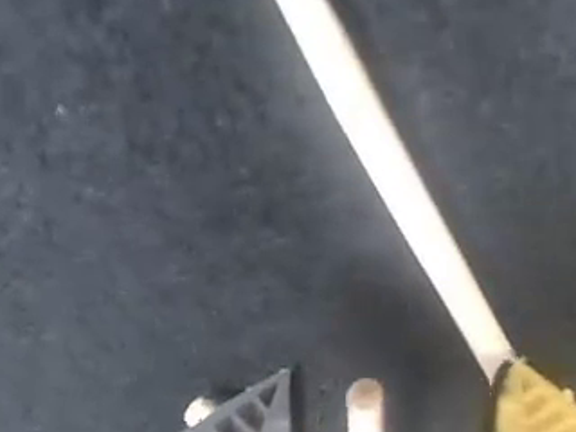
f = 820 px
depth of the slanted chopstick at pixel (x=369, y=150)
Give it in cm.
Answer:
Looks like 11.1cm.
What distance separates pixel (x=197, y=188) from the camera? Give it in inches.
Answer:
Estimated at 4.8in.
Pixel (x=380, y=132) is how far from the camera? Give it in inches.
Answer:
Approximately 4.3in.
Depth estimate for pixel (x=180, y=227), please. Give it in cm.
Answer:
About 12.8cm.
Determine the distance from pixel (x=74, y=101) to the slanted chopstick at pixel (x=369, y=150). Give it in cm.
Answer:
Approximately 4.1cm.
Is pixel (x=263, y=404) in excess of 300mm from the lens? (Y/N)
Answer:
N
